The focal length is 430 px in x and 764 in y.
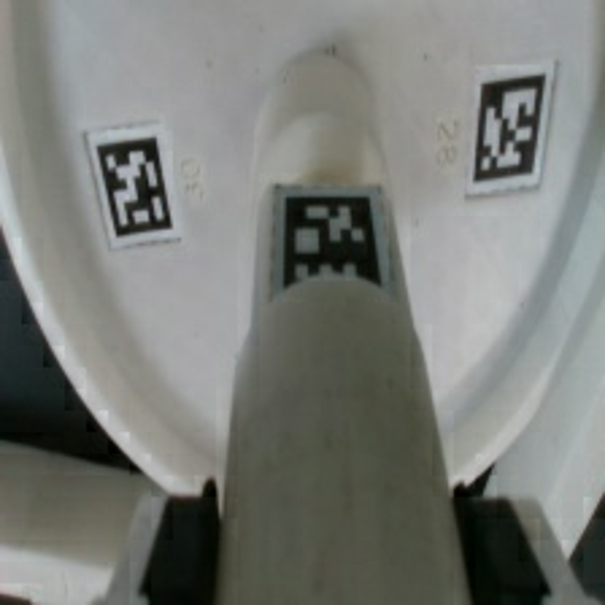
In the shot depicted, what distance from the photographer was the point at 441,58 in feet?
0.427

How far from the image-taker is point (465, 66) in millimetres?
131

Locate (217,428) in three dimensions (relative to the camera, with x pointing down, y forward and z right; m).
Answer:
(0.031, 0.182, -0.038)

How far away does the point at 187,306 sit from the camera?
6.35 inches

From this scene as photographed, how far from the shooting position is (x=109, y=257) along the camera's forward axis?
0.504 ft

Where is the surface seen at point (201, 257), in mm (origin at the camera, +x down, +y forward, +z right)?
(-8, 154, -38)

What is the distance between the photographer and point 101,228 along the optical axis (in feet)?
0.491

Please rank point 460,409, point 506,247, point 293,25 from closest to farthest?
point 293,25
point 506,247
point 460,409

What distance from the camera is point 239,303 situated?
0.161 metres

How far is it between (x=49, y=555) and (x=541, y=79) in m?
0.202

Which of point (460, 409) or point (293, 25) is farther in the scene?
point (460, 409)

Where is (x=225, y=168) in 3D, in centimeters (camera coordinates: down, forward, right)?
(-2.4, 14.2, -2.7)

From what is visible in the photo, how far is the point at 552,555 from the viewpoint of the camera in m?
0.072

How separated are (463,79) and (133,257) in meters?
0.117

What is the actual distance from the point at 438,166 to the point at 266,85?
0.059m

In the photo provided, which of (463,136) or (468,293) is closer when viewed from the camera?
(463,136)

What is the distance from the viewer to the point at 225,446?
7.35 inches

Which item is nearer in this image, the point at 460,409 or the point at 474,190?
the point at 474,190

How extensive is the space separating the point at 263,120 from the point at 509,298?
9.9 cm

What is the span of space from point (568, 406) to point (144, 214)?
157mm

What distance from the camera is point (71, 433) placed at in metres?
0.188

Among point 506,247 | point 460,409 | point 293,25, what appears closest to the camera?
point 293,25
